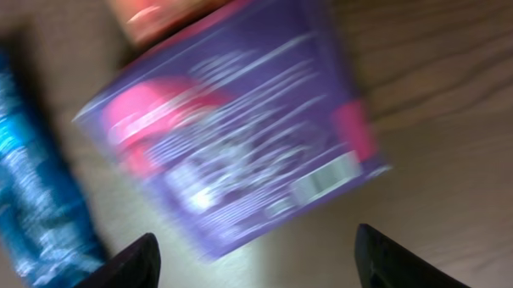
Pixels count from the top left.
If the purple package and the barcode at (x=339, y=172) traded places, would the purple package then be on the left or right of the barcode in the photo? right
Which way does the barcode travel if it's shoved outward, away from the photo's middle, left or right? right
